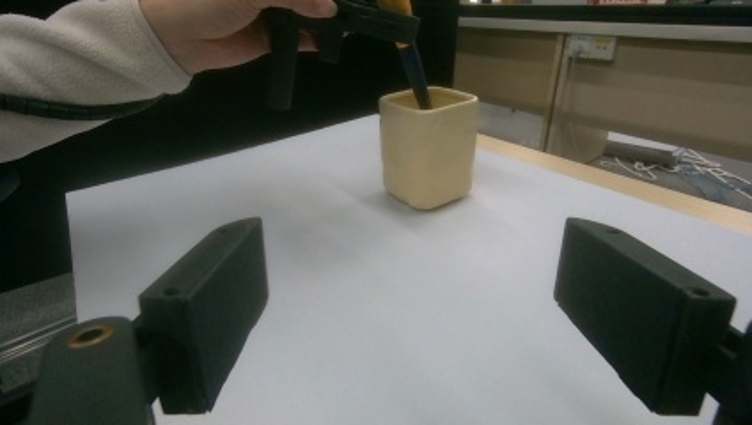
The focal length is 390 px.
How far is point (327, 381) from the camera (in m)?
0.24
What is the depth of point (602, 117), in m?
1.61
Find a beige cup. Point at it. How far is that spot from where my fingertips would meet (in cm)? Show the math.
Where the fingertips would meet: pixel (406, 234), depth ≈ 11.2 cm
Beige cup: pixel (426, 135), depth ≈ 36.5 cm
Ahead = object depth − fingertip depth = 36.5 − 11.2 = 25.3 cm
Right of the fingertips ≈ 3.9 cm
Down from the fingertips ≈ -7.9 cm
Straight-line distance = √(ahead² + right² + down²) = √(25.3² + 3.9² + (-7.9)²) = 26.8 cm
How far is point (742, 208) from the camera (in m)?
1.68
